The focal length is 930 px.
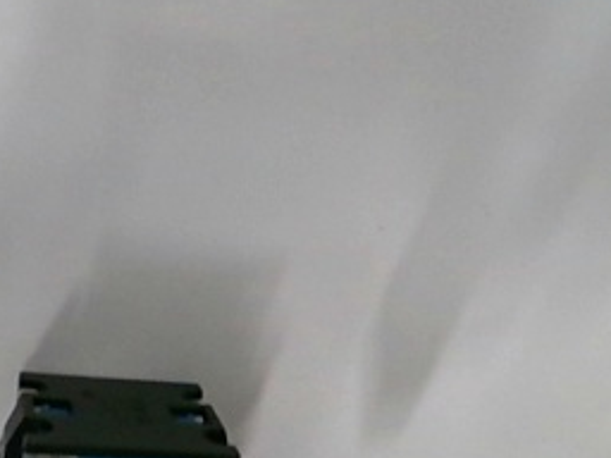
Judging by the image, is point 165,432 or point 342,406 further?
point 342,406

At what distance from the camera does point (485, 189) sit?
0.196m

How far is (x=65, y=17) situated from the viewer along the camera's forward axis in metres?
0.162

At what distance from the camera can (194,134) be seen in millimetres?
175

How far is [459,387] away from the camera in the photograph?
20.7 cm

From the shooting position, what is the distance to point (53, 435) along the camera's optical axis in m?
0.150

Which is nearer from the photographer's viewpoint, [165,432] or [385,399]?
[165,432]

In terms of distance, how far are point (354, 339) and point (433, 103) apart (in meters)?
0.051

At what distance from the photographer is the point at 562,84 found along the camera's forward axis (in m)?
0.195

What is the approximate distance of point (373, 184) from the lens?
18.9 cm

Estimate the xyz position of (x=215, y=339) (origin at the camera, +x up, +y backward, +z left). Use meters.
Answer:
(-0.022, -0.187, 0.018)

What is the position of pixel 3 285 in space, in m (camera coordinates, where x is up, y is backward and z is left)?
(-0.011, -0.171, 0.058)

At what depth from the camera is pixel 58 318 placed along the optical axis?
0.176 m

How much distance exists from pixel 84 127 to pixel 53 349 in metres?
0.044

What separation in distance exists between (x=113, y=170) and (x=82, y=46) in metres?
0.024

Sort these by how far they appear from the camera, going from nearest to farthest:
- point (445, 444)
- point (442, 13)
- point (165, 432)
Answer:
point (165, 432), point (442, 13), point (445, 444)

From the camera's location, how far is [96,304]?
0.583 ft

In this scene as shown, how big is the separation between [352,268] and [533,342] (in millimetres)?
45

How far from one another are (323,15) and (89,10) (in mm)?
45

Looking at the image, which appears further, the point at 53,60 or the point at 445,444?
the point at 445,444

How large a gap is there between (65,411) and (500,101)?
0.104 meters

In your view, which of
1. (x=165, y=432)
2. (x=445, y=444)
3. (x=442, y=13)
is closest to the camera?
(x=165, y=432)

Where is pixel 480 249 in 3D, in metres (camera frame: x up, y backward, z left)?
(-0.004, -0.199, -0.035)
